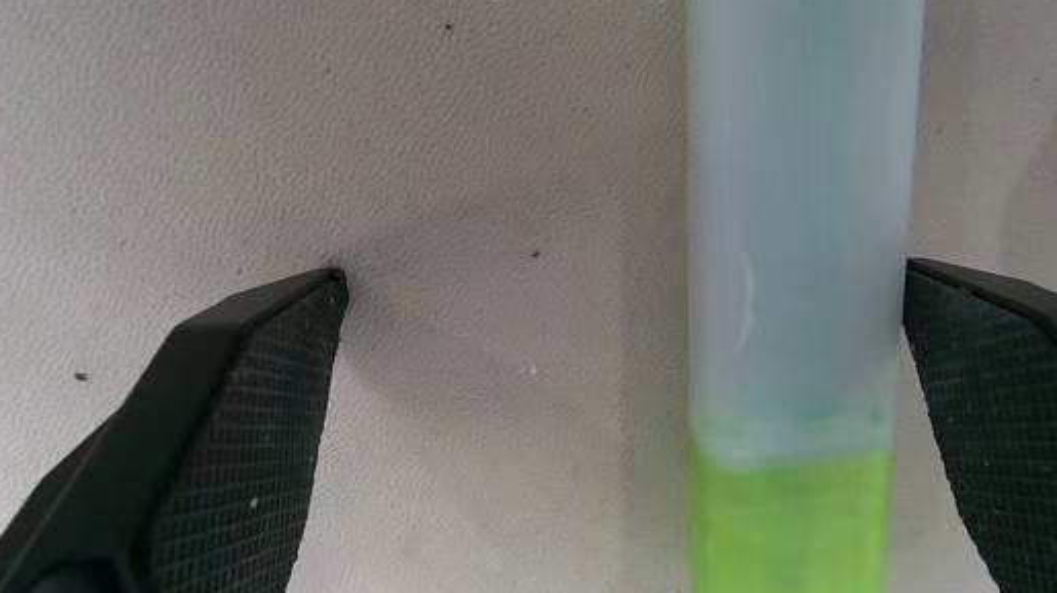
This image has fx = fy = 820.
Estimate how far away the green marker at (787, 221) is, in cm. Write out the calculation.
Real size ≈ 2.4 cm
Opposite edges: (688, 221), (908, 221)
Apparent size = 908 − 688 = 220 px
Distance = focal length × real size / apparent size = 820 × 2.4 / 220 = 8.9 cm
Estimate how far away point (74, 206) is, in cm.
9.1
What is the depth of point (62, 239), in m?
0.092
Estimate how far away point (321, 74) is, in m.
0.088
